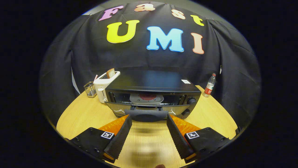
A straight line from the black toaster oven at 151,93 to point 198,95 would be 16.5 centimeters long.
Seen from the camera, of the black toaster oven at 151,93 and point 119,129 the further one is the black toaster oven at 151,93.
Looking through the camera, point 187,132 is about 7.4 centimeters away.
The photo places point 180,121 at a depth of 11.1 centimeters.
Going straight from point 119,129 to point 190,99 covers 23.5 centimeters.
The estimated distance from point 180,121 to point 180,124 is 1.1 centimeters.
